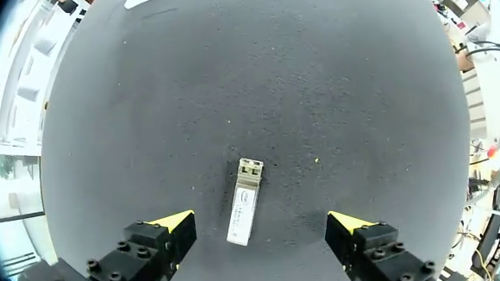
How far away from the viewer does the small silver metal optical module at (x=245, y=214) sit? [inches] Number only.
4.1
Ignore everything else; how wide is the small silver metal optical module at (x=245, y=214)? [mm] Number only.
15
